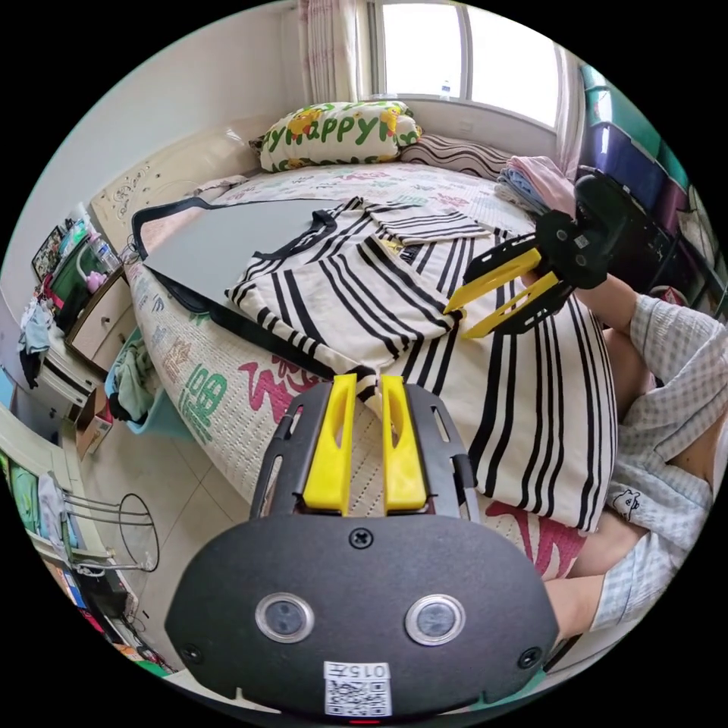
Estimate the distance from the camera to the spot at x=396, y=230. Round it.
36 centimetres

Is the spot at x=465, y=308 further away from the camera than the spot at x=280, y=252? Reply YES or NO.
NO

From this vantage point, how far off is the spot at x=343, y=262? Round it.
30 centimetres

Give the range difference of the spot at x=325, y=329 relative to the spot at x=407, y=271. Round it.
-4 centimetres

